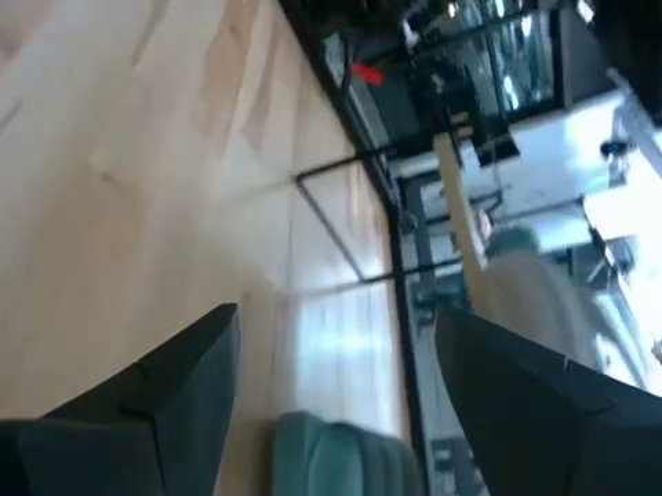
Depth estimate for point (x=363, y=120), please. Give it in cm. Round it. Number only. 74
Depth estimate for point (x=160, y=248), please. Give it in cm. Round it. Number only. 23
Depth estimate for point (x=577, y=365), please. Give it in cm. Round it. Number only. 8
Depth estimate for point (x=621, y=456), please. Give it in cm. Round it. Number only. 6
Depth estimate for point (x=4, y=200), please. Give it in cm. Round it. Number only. 16
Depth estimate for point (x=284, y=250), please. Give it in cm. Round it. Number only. 38
